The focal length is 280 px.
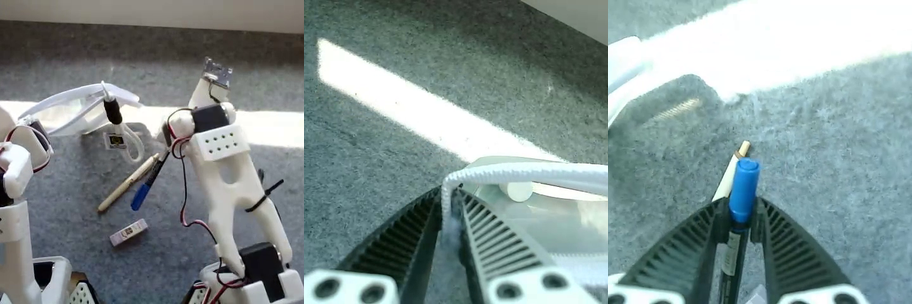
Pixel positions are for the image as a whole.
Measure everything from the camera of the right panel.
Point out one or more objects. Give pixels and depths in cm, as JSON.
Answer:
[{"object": "blue-capped pen", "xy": [744, 182], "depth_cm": 11.9}]

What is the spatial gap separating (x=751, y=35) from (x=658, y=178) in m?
0.14

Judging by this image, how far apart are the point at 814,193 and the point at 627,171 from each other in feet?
0.53

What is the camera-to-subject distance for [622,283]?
0.256 ft

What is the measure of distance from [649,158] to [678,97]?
5.9 cm

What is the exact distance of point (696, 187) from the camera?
0.24 meters

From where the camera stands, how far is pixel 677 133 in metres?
0.24

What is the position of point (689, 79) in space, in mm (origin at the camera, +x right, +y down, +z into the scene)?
(-56, -57, 227)

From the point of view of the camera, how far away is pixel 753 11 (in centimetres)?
20.9

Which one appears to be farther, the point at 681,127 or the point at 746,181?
the point at 681,127

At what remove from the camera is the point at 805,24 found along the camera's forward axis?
0.666 ft

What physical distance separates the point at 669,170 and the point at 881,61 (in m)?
0.18

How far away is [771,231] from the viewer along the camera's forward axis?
10.8 cm

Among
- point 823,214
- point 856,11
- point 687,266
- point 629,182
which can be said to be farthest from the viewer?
point 629,182

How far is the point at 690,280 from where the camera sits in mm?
81

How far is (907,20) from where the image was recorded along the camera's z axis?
189 mm

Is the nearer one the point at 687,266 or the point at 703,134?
the point at 687,266

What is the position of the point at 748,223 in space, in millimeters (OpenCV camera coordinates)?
(-5, 32, 127)
